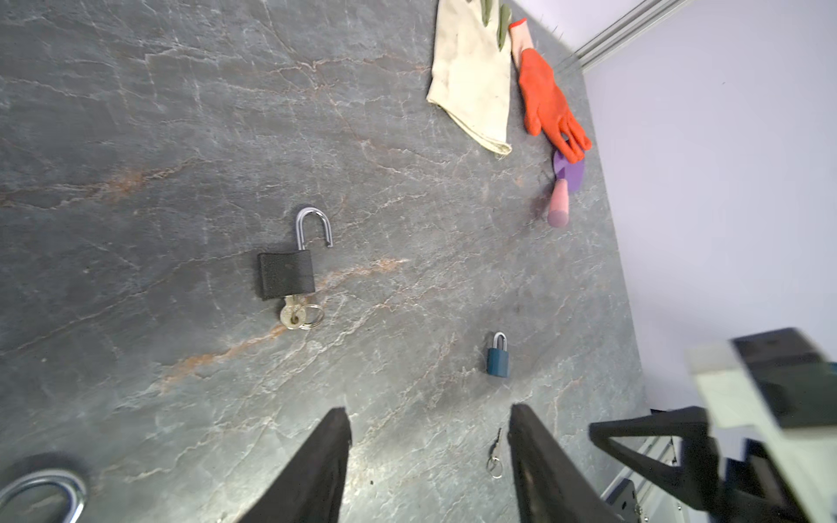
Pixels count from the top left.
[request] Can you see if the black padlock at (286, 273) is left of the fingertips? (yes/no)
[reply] yes
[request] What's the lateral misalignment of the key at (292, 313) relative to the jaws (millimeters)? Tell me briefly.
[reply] Estimate: 85 millimeters to the left.
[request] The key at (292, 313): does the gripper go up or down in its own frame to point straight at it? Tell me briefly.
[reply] The gripper should go down.
